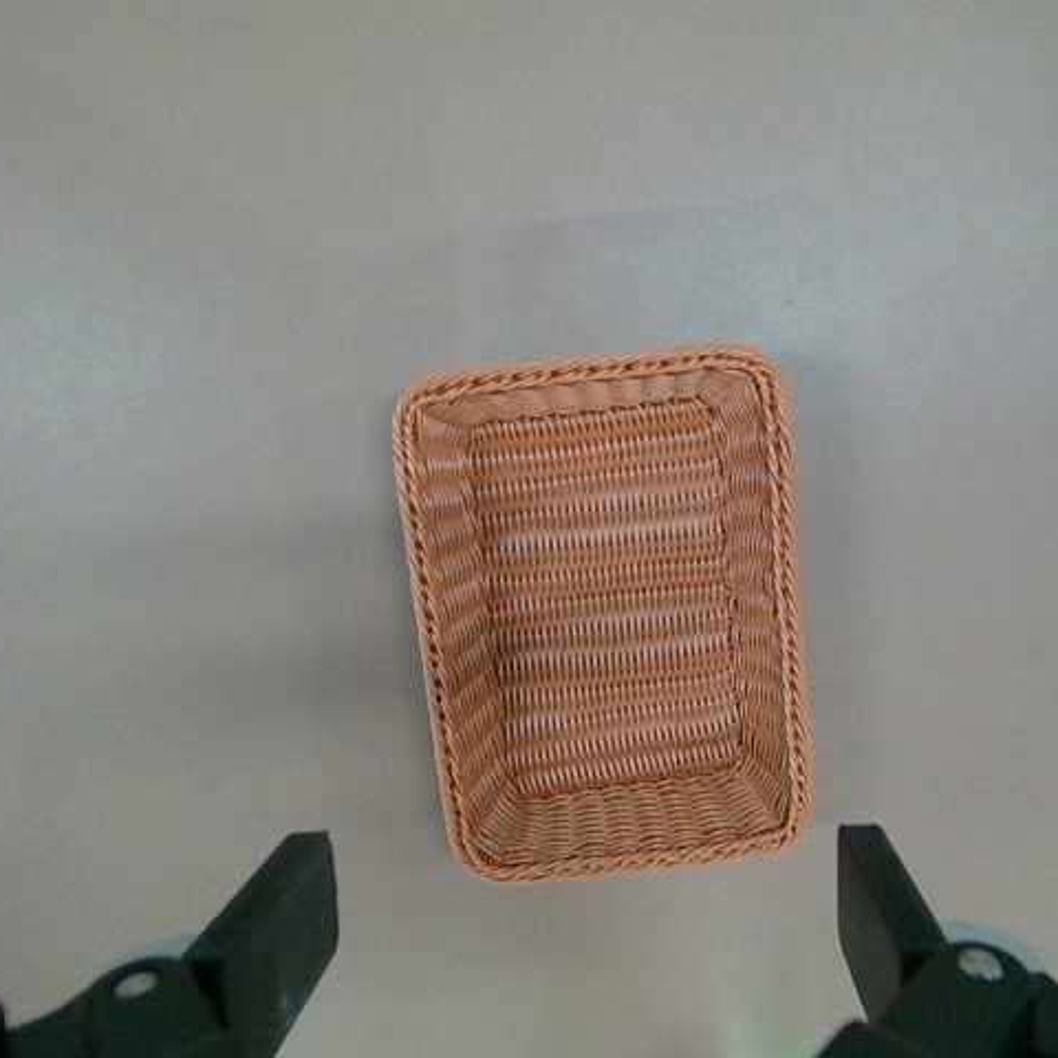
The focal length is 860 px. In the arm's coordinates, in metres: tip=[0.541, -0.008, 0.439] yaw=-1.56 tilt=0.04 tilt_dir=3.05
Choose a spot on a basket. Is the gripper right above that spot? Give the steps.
Basket: at (598, 505)
Spot straight below the gripper: (625, 522)
Gap right in the picture ≈ -0.019 m
Gap up in the picture ≈ 0.012 m
Picture right, in the arm's axes = (cos(yaw), sin(yaw)) = (cos(-1.56), sin(-1.56)) = (0.011, -1.000)
Picture up, in the arm's axes = (-sin(yaw), cos(yaw)) = (1.000, 0.011)
Move = gap right × picture right + gap up × picture up = -0.019 × (0.011, -1.000) + 0.012 × (1.000, 0.011) = (0.012, 0.019) m
Goal = tip + move = (0.541, -0.008) + (0.012, 0.019) = (0.553, 0.011) m
Length of the move = √(0.012² + 0.019²) = 0.022 m
Lined up (within 0.02 m)? 0.022 ≥ 0.02, so no
